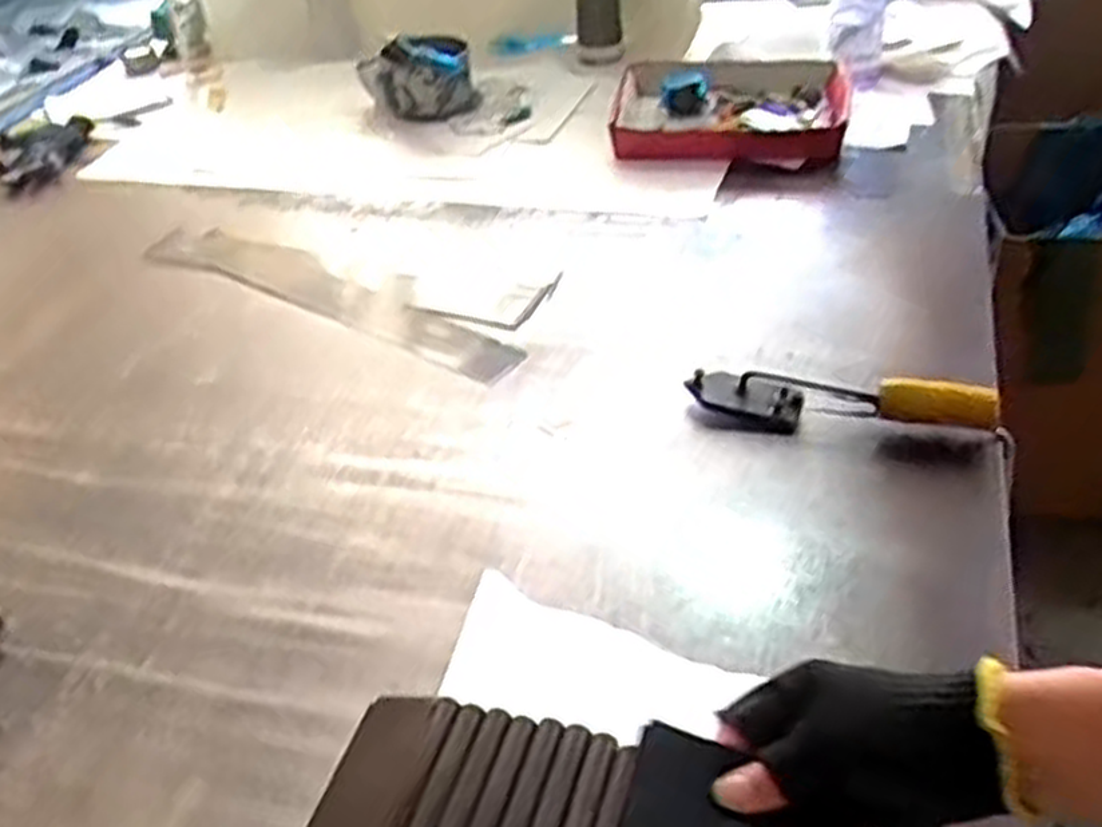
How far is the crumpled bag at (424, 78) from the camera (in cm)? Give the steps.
Opposite edges: (358, 76), (472, 76)
Real span ~ 17.2 cm
Span in pixels = 472 - 358 = 114 px
Focal length ~ 1050 px
Distance from the camera = focal length * real span / span in pixels = 1050 * 17.2 / 114 = 158.4 cm
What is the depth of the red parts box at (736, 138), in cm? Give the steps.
Opposite edges: (610, 114), (849, 114)
Real span ~ 34.0 cm
Span in pixels = 849 - 610 = 239 px
Distance from the camera = focal length * real span / span in pixels = 1050 * 34.0 / 239 = 149.4 cm
